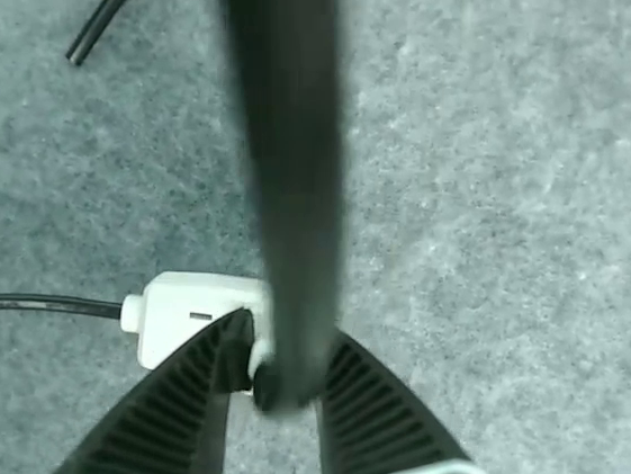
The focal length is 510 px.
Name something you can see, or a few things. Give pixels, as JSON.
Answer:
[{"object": "dark strip", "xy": [281, 186]}, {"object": "outlet socket", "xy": [203, 319]}]

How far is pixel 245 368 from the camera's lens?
11.6 cm

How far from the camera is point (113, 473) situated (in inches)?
3.09

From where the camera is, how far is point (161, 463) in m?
0.082

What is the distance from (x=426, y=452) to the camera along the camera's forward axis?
0.282 feet

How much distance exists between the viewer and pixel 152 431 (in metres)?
0.087

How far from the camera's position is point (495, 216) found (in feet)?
0.445

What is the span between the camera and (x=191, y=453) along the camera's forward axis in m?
0.086

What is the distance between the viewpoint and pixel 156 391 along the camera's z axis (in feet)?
0.310
